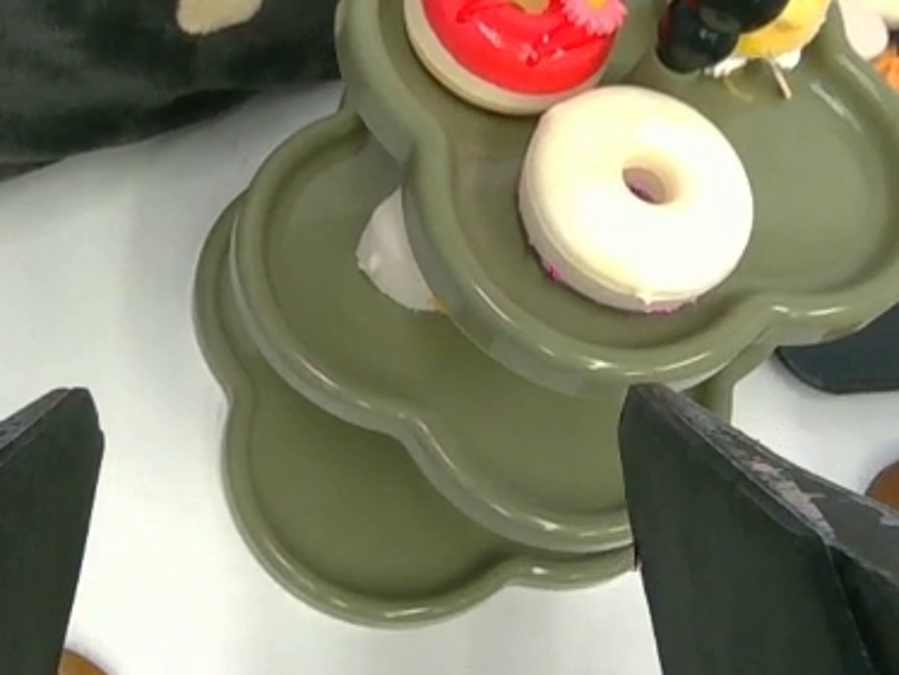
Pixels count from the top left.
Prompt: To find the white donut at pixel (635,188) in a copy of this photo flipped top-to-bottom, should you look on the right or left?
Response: right

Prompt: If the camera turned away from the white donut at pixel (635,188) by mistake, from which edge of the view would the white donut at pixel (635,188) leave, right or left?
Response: right

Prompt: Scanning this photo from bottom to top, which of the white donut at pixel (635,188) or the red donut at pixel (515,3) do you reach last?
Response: the red donut

